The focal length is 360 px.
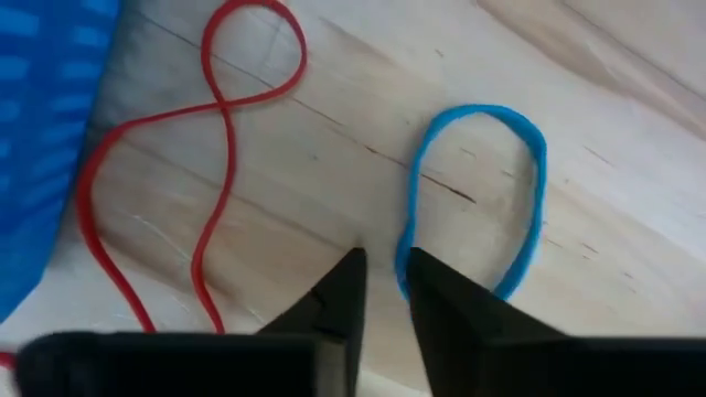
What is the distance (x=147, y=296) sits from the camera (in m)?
0.10

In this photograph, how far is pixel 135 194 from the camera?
0.10 metres

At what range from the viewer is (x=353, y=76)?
9.5 cm

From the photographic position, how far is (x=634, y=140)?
4.30 inches

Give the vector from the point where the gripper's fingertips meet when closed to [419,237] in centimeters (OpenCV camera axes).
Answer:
(1.0, -0.7, 0.0)

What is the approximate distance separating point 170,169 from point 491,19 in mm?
95

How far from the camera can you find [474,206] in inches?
4.29

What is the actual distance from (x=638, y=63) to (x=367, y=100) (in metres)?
0.08

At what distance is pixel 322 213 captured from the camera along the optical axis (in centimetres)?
10.4

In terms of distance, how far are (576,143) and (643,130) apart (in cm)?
2.2

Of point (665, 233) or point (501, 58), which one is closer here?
point (501, 58)

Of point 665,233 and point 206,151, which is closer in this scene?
point 206,151

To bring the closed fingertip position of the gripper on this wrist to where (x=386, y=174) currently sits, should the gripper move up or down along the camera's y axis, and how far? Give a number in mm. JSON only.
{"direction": "up", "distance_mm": 26}

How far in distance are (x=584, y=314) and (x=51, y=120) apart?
16.1 cm

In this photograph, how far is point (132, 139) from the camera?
0.09 metres

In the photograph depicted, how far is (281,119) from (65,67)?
0.151 feet

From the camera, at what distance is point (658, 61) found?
104 millimetres

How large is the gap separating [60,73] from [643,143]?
6.03 inches

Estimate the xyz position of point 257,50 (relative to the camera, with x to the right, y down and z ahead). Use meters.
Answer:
(-0.025, -0.038, 0.091)

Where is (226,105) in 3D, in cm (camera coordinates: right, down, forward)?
(-3.3, -2.5, 9.4)

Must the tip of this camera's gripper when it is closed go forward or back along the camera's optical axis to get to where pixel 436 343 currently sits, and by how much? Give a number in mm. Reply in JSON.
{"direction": "back", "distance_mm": 31}

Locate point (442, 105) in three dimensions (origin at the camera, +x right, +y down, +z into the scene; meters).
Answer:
(0.025, -0.027, 0.100)

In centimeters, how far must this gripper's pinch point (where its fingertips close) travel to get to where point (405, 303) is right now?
1.7

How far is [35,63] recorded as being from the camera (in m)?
0.06
